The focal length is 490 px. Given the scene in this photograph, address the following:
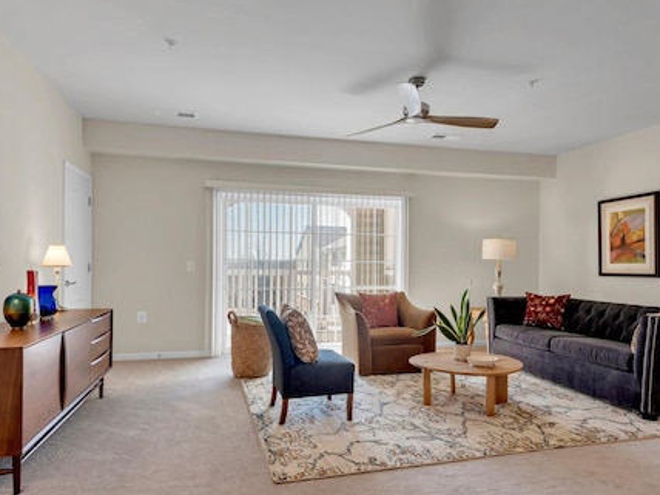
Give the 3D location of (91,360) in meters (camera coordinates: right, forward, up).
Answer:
(-1.72, 3.50, -0.82)

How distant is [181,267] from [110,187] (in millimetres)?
1184

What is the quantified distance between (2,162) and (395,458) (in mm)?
3180

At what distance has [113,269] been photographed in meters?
5.53

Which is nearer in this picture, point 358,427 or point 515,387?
point 358,427

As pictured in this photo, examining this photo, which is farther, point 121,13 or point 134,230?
point 134,230

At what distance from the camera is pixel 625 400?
145 inches

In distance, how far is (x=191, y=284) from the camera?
5.76 meters

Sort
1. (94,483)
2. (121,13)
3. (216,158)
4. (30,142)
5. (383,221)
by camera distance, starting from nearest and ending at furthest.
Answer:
(94,483) → (121,13) → (30,142) → (216,158) → (383,221)

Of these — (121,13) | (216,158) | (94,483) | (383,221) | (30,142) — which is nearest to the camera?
(94,483)

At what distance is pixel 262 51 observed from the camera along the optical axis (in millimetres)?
3477

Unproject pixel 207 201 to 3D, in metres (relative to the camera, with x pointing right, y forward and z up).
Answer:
(-1.46, 5.83, 0.54)

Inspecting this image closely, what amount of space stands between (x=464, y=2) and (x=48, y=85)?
3.40 m

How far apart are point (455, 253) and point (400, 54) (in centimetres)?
372

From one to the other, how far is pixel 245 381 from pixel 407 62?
313cm

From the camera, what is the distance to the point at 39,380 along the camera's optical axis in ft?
8.32

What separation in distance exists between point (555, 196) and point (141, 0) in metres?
5.68

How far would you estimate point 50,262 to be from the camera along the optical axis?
3842 mm

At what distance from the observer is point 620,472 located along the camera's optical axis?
103 inches

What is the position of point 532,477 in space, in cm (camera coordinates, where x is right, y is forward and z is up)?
(110, 257, -125)

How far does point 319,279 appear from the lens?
6.22m

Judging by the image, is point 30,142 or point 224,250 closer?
point 30,142

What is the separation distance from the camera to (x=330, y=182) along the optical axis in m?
6.21
